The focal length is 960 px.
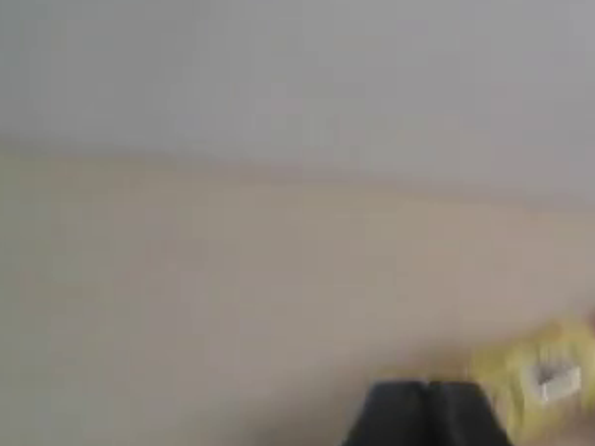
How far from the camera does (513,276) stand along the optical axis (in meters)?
0.751

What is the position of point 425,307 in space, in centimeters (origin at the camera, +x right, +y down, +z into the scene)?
(9.3, 6.2, 69.9)

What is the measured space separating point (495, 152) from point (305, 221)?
193 mm

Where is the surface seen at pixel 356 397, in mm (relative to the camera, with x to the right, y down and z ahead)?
(38, 111, 620)

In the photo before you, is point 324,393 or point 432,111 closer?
point 324,393

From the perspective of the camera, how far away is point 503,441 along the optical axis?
0.096 m

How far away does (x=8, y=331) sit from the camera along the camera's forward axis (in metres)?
0.605

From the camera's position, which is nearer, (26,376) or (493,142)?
(26,376)

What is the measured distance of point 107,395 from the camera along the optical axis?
1.913 feet

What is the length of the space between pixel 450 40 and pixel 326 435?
1.082 ft

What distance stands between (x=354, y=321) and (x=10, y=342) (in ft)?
0.715

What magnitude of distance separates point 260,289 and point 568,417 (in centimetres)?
22.8

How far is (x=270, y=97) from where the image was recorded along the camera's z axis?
0.758 metres

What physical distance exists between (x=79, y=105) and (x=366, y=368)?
11.53 inches

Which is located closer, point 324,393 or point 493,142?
point 324,393

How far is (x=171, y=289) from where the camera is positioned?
659 millimetres

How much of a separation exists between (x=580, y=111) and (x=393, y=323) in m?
0.275

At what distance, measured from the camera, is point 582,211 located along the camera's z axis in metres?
0.844

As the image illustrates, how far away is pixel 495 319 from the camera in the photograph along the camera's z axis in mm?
706

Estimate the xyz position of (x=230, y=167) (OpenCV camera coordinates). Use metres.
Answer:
(-0.052, -0.043, 0.772)

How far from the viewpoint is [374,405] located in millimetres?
106
